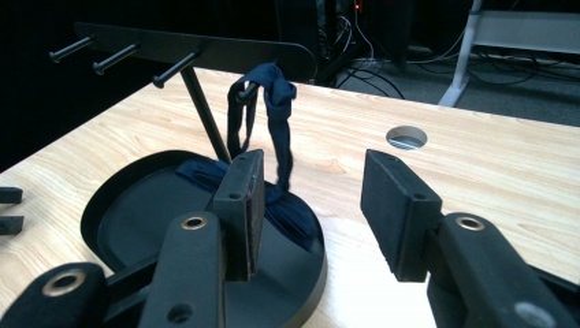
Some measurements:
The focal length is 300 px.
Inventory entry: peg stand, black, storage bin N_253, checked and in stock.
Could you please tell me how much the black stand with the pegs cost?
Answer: The photo can't show its price.
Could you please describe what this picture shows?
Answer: Two black gripper fingers are in front of a black stand with pegs and a tray-like base, with a dark blue piece of cloth hanging from one peg, on a light wooden surface.
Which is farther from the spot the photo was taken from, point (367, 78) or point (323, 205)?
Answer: Point (367, 78)
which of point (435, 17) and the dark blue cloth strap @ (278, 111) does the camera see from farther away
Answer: Point (435, 17)
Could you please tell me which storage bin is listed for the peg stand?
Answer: Storage bin N_253
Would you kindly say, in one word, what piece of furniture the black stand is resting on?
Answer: Table
